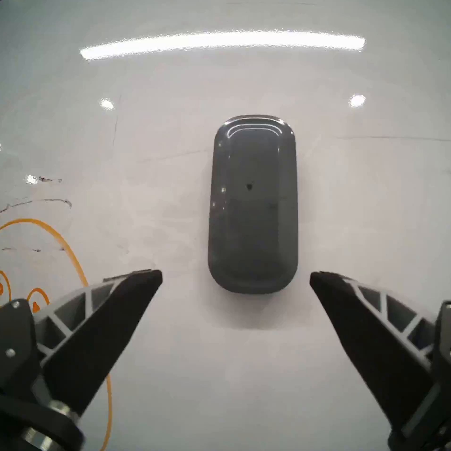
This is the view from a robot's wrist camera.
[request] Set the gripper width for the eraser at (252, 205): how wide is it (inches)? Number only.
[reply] 2.3
